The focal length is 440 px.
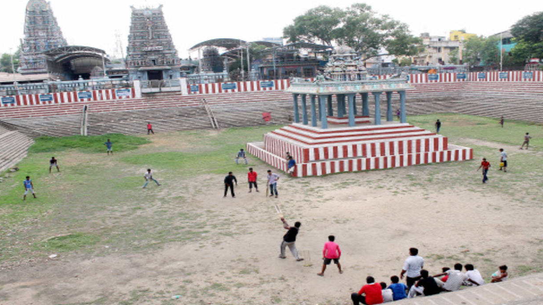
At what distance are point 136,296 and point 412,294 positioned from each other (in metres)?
5.26

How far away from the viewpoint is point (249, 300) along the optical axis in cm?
844

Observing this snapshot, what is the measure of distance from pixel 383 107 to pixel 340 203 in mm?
28023

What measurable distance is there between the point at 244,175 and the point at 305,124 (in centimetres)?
567

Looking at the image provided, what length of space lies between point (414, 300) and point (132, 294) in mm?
5373

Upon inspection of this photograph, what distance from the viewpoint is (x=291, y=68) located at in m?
54.5

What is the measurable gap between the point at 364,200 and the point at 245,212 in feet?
13.5

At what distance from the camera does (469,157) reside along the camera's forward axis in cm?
2084

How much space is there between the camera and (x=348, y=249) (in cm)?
1085

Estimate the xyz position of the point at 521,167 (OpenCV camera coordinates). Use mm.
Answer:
(10547, 627, 18617)

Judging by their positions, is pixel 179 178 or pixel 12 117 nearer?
pixel 179 178

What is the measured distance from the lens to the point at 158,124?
3629cm

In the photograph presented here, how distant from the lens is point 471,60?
7290cm

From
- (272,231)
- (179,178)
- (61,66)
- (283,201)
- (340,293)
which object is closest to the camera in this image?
(340,293)

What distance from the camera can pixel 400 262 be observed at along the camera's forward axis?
9.92 meters

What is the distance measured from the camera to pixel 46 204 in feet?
50.7

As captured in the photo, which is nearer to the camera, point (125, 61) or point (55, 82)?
point (55, 82)

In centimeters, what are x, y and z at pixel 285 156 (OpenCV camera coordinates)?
(67, 18, 2151)

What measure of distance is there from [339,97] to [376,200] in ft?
31.1

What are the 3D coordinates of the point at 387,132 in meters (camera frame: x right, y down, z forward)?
(5.63, -0.96, 21.40)

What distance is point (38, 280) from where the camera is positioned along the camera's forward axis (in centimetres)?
944

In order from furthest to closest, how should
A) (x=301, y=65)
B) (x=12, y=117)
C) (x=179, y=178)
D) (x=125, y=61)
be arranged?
(x=125, y=61)
(x=301, y=65)
(x=12, y=117)
(x=179, y=178)

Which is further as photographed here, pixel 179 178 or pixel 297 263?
pixel 179 178
